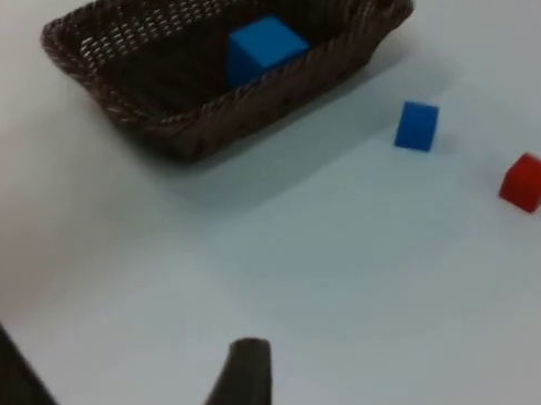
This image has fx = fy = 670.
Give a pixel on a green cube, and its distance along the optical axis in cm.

green cube not found

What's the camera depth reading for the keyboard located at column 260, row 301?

keyboard not visible

Point to the basket.

column 172, row 130

I'm wondering how far the spot at pixel column 509, row 215 is from the spot at pixel column 77, row 79.

around 34.9 cm

How far is the spot at pixel column 434, row 134 from me, looking through this camera?

around 58.4 cm

depth of the red block

around 51.3 cm

